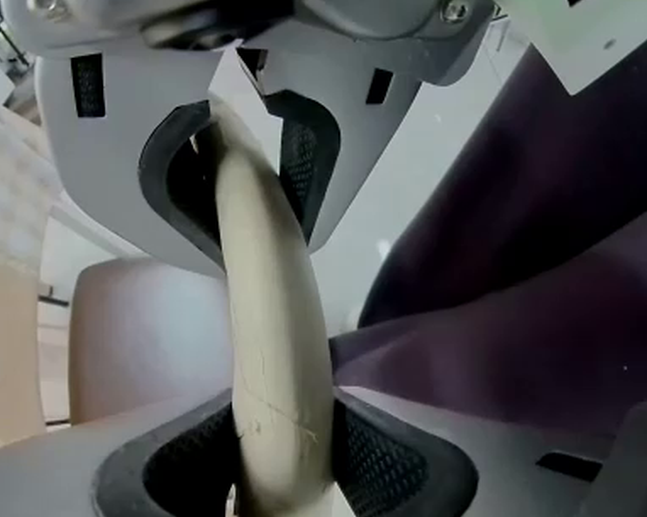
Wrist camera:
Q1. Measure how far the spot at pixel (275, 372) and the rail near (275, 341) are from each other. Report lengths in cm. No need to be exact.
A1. 1 centimetre.

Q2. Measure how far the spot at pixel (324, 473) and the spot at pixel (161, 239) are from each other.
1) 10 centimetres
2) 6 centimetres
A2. 1)

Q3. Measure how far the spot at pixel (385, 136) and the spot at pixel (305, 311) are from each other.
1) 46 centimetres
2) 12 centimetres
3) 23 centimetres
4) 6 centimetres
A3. 4)

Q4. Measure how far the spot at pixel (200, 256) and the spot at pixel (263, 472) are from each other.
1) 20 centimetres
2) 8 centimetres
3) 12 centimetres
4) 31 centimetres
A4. 2)

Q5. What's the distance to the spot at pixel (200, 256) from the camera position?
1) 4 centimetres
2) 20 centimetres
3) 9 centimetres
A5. 3)

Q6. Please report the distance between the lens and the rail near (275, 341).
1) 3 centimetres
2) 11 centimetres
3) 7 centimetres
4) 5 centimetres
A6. 3)

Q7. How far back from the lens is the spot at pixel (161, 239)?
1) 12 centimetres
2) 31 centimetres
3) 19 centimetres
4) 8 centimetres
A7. 4)

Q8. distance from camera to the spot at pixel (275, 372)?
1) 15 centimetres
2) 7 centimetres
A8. 2)

